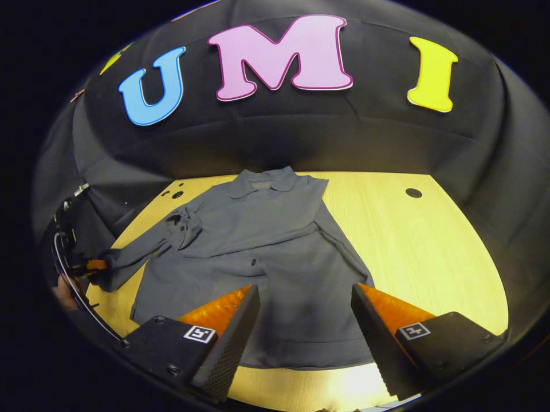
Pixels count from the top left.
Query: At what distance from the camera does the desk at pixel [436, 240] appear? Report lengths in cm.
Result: 28.3 cm.
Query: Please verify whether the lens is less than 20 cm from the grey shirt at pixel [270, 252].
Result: Nope
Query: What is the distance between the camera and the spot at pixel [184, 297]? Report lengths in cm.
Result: Somewhere near 28.7 cm.
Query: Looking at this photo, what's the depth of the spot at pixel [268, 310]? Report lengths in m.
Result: The camera is 0.252 m from the spot at pixel [268, 310].
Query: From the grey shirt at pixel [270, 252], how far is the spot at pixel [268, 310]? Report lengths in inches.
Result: My estimate is 5.4 in.
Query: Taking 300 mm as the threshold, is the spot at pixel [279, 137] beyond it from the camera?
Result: Yep
